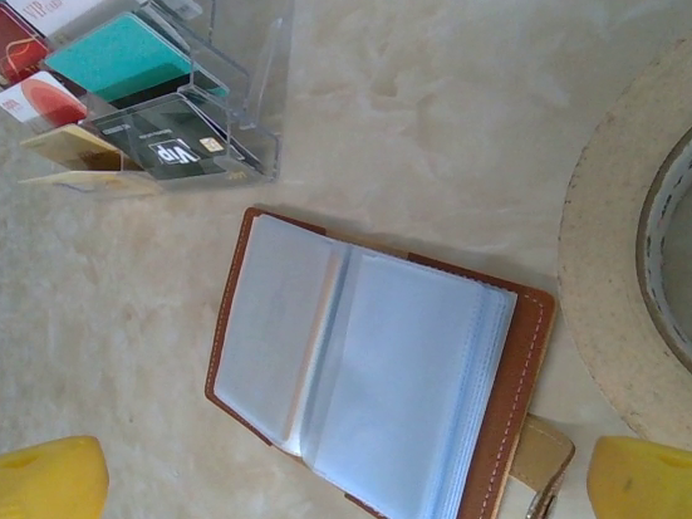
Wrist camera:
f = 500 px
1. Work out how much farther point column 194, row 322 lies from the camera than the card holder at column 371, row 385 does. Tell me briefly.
Something like 9.2 cm.
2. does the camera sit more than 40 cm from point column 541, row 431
no
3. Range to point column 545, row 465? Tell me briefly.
15.4 cm, roughly.
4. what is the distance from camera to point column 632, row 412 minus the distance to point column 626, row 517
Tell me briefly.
By about 3.1 cm.
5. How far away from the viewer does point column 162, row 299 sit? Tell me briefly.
I'd say 30.2 cm.
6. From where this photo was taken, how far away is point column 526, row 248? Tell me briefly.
I'd say 16.7 cm.
